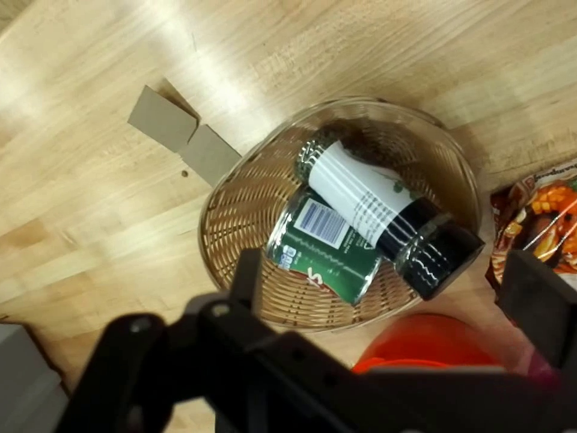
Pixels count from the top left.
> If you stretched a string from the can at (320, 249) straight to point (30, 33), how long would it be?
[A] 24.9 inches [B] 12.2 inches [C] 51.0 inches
B
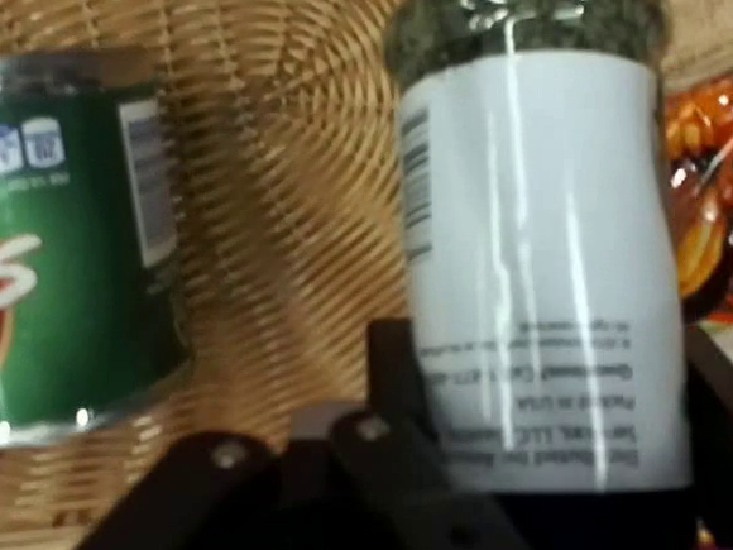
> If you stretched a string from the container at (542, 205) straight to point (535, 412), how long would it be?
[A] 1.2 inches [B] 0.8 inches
A
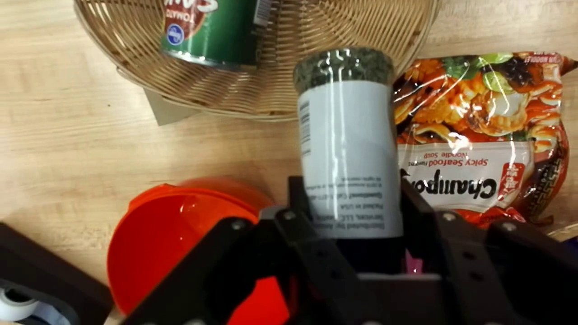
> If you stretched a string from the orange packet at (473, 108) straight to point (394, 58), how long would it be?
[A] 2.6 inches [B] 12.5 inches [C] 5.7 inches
A
